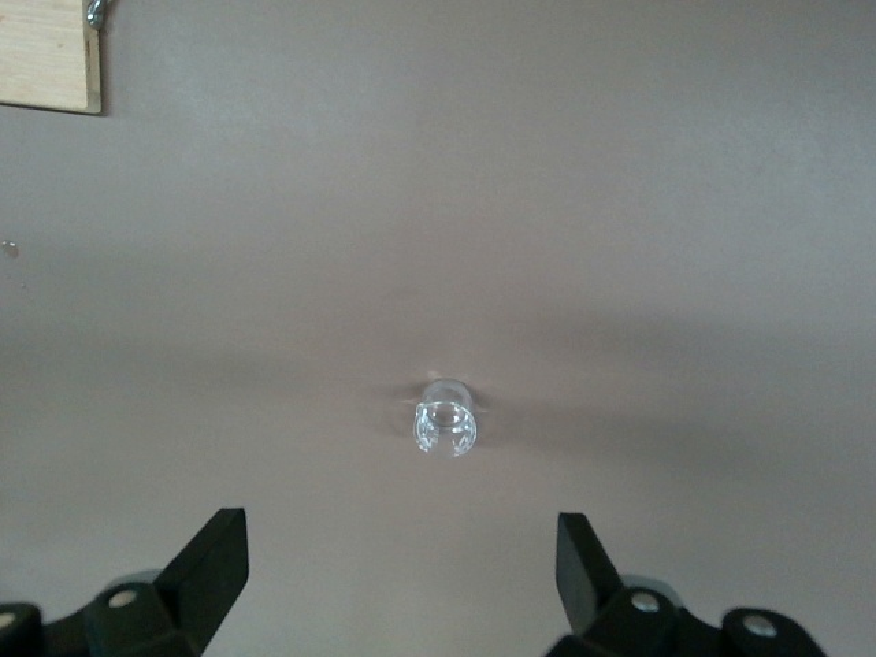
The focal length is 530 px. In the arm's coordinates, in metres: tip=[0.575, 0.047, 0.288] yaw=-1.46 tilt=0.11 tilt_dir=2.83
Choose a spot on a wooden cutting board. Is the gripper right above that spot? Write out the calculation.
Wooden cutting board: at (49, 60)
Spot straight below the gripper: (439, 329)
Error right in the image ≈ -0.289 m
Error up in the image ≈ 0.210 m
Image right, in the arm's axes = (cos(yaw), sin(yaw)) = (cos(-1.46), sin(-1.46)) = (0.111, -0.994)
Image up, in the arm's axes = (-sin(yaw), cos(yaw)) = (0.994, 0.111)
Move = error right * image right + error up * image up = -0.289 * (0.111, -0.994) + 0.210 * (0.994, 0.111) = (0.177, 0.311) m
Target = tip + move = (0.575, 0.047) + (0.177, 0.311) = (0.752, 0.358) m
Distance to move = sqrt(0.177^2 + 0.311^2) = 0.358 m
Lined up (within 0.02 m)? 0.358 >= 0.02, so no
